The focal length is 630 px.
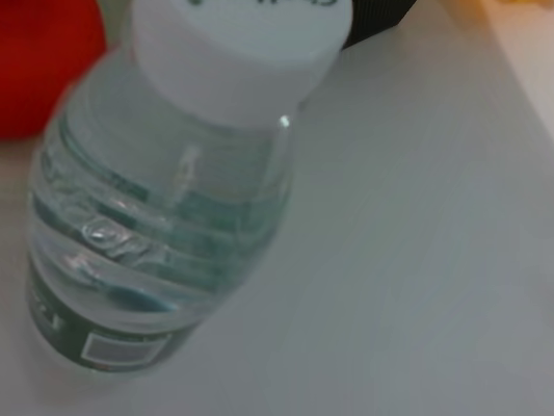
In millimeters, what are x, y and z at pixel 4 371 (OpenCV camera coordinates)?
(-95, 57, 223)

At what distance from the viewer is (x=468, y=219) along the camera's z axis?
0.328 meters

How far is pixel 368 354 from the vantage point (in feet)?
0.906

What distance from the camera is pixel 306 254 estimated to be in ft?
0.935

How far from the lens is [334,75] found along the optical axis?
0.336 m

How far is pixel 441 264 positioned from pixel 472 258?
1.9cm

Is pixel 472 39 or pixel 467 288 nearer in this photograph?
pixel 467 288

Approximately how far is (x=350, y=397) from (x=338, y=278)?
0.052 metres

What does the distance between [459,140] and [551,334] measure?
110 mm

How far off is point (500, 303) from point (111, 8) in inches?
9.21

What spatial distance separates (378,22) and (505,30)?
0.121 m

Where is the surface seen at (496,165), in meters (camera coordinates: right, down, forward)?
(0.120, -0.023, 0.352)

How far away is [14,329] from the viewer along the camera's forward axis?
0.229 meters

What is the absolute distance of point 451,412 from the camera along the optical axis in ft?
0.916

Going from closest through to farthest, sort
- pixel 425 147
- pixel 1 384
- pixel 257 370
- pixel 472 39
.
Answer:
pixel 1 384 < pixel 257 370 < pixel 425 147 < pixel 472 39

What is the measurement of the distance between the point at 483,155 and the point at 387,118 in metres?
0.060

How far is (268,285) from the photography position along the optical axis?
272mm

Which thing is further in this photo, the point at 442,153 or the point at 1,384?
the point at 442,153

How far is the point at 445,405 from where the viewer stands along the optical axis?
279 mm

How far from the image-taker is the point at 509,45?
1.311 feet

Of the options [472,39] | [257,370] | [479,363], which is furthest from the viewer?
[472,39]

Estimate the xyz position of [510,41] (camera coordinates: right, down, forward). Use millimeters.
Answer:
(146, -105, 402)

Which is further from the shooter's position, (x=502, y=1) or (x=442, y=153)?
(x=502, y=1)
